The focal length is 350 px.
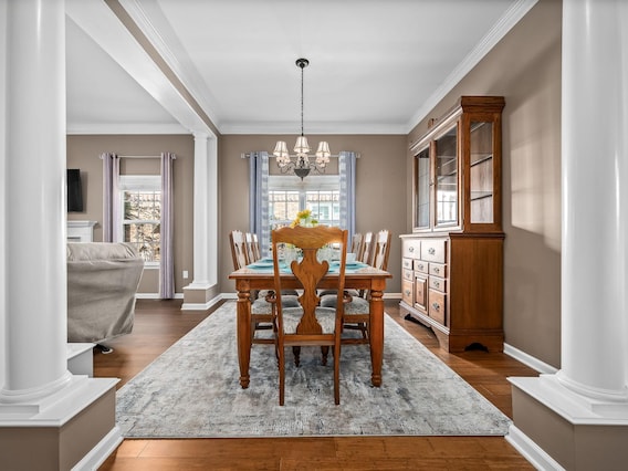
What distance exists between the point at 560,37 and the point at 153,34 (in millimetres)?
3183

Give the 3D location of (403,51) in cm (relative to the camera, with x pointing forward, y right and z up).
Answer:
(355, 90, 186)

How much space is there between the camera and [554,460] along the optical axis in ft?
4.53

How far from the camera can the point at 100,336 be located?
277 cm

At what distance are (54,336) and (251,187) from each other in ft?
14.7

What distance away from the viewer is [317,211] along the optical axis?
5.93 metres

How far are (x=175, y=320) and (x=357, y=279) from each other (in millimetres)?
2891

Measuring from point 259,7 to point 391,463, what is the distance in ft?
10.5

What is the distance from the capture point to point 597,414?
131 centimetres

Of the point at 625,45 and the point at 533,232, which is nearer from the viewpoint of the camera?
the point at 625,45

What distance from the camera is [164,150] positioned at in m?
5.81

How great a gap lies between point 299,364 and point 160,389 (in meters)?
0.95

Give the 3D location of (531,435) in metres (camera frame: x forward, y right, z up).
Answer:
(1.51, 0.92, -0.85)

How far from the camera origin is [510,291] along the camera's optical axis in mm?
2920

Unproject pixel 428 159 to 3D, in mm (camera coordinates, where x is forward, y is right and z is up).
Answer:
(3990, 1295, 860)

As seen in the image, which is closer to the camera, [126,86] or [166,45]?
[166,45]

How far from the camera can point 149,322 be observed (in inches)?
159

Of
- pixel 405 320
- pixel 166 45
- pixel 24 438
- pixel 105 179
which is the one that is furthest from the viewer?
pixel 105 179

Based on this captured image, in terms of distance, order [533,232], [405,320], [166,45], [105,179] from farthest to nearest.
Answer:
[105,179]
[405,320]
[166,45]
[533,232]

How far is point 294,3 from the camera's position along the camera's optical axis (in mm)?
2776

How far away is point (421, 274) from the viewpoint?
363cm

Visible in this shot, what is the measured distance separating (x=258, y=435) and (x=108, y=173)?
547 cm

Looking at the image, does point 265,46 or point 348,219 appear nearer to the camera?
point 265,46
